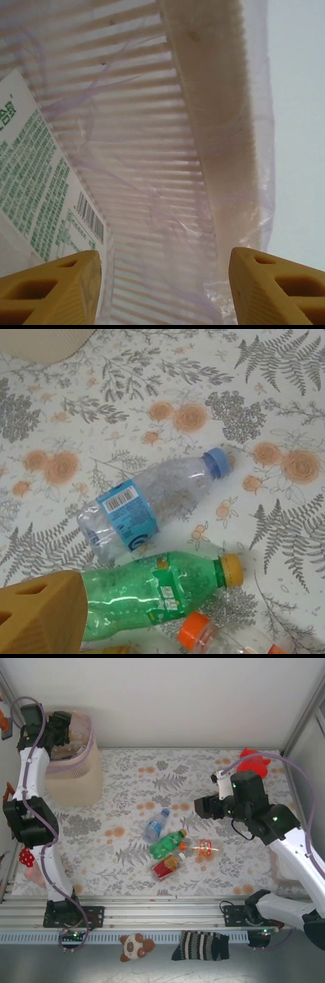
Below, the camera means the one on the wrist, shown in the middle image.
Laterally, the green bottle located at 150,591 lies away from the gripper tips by 5.5 centimeters to the left.
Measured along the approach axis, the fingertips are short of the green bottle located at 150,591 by 17.0 centimeters.
